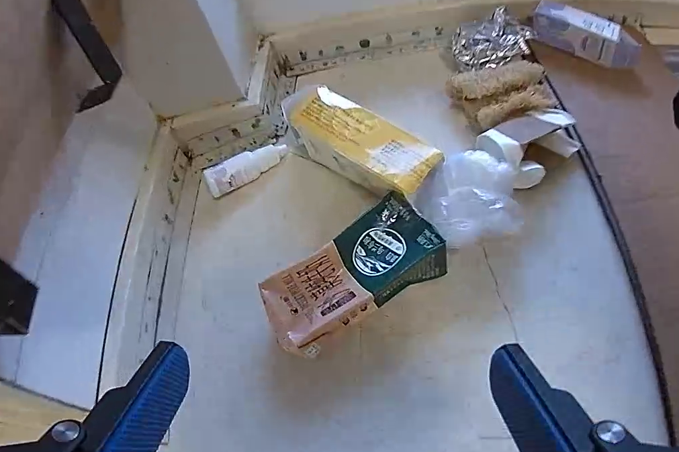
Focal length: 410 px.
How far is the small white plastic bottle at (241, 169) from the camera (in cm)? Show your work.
True span ~ 9.0 cm
Edge pixels: (207, 185), (287, 148)
Apparent span = sqrt((287 - 207)**2 + (185 - 148)**2) = 88 px
Distance from the camera = focal length * true span / apparent span = 410 * 9.0 / 88 = 41.9 cm
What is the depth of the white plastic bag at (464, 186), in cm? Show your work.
True span ~ 6.9 cm
Edge pixels: (456, 154), (479, 241)
Apparent span = sqrt((479 - 456)**2 + (241 - 154)**2) = 90 px
Distance from the camera = focal length * true span / apparent span = 410 * 6.9 / 90 = 31.4 cm
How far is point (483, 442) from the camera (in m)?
0.24
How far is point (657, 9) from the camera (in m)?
0.39
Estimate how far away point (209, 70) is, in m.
0.37
